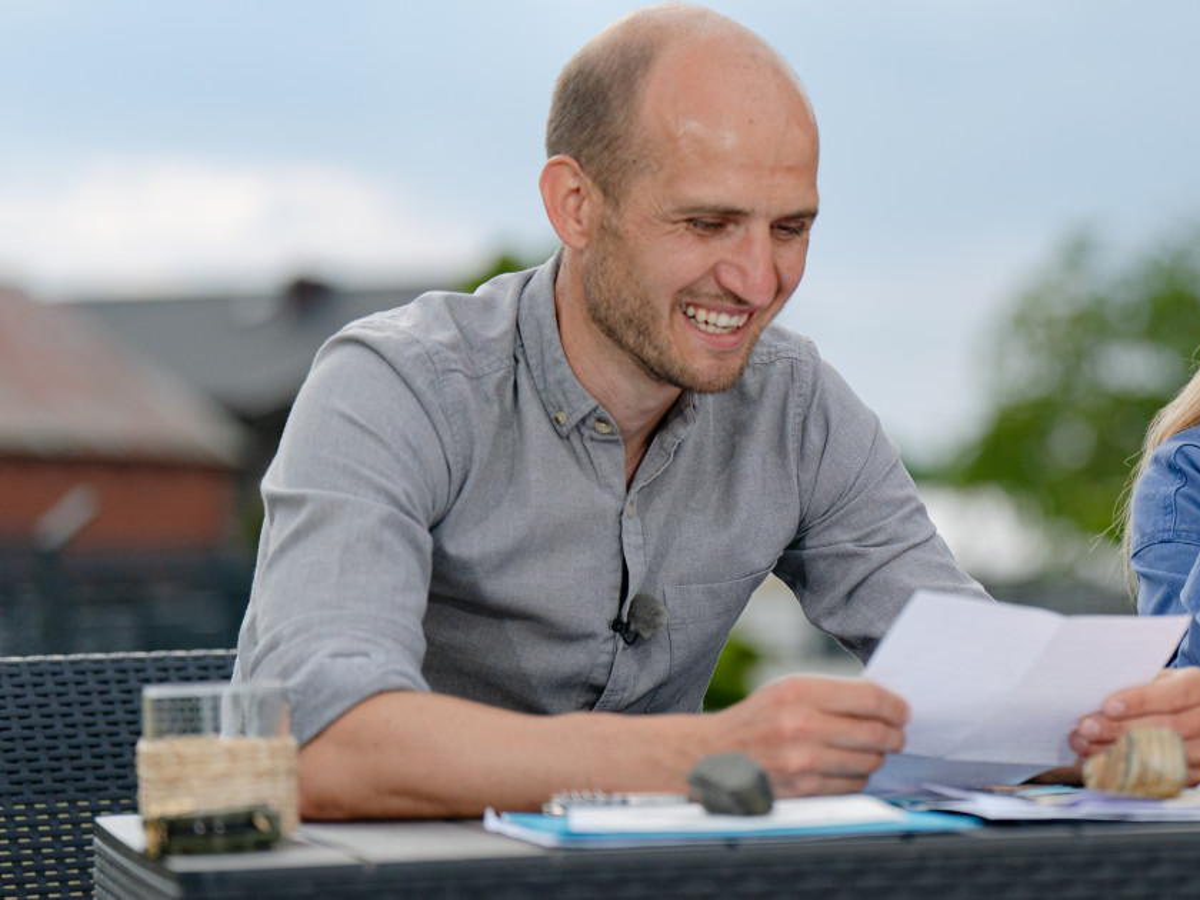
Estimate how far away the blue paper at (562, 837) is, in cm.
365.3
